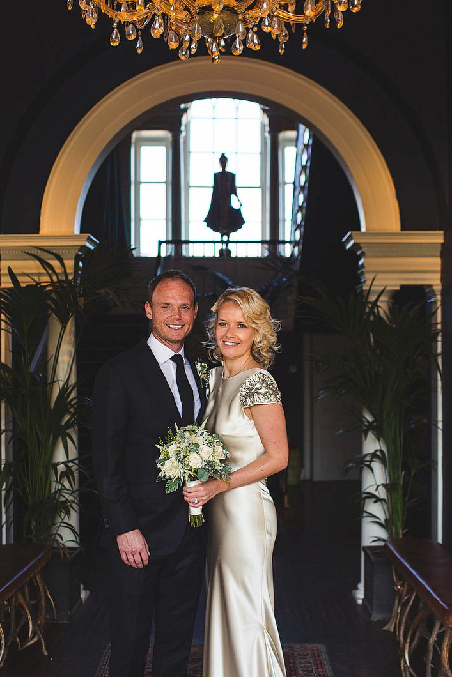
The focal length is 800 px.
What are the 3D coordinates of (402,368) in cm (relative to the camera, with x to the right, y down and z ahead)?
(119, 21, 539)

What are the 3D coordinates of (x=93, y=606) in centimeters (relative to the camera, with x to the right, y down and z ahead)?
(-94, 190, 560)

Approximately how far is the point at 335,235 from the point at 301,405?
5.03 meters

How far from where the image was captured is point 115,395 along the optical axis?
314cm

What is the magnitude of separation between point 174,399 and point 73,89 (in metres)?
3.45

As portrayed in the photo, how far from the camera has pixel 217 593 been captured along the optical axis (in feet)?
10.5

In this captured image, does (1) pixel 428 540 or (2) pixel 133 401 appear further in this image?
(1) pixel 428 540

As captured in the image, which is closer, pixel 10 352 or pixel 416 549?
pixel 416 549

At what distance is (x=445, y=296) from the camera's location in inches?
223

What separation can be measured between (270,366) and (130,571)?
106 centimetres

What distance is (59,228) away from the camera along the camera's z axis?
581 centimetres

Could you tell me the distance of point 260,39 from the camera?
5902 mm

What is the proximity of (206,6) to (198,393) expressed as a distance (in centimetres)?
168

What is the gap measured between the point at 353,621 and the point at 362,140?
3379 mm

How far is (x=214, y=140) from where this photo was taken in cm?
1571

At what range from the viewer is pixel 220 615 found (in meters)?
3.19

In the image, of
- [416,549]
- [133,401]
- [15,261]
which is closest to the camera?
[133,401]

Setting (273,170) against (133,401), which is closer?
(133,401)

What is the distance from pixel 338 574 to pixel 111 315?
17.9 feet

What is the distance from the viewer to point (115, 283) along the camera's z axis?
17.9 feet

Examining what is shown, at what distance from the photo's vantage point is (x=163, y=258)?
45.5ft

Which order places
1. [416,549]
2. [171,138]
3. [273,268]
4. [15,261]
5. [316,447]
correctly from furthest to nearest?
1. [171,138]
2. [316,447]
3. [273,268]
4. [15,261]
5. [416,549]

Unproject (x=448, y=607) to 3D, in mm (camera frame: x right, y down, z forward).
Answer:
(1030, 1244, 3672)
